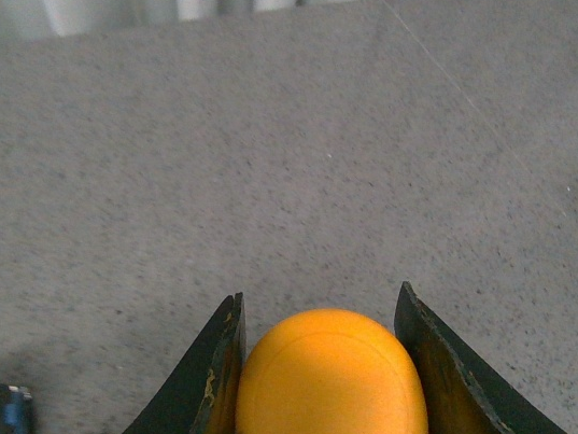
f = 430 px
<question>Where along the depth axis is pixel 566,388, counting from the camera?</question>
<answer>approx. 26.2 cm</answer>
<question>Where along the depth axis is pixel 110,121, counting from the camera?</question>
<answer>approx. 34.1 cm</answer>
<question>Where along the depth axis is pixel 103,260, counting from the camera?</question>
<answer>approx. 26.8 cm</answer>
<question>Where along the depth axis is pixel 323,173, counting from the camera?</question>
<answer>approx. 33.6 cm</answer>
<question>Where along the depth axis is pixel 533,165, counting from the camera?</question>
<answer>approx. 37.3 cm</answer>
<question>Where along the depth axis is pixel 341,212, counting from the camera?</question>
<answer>approx. 31.6 cm</answer>
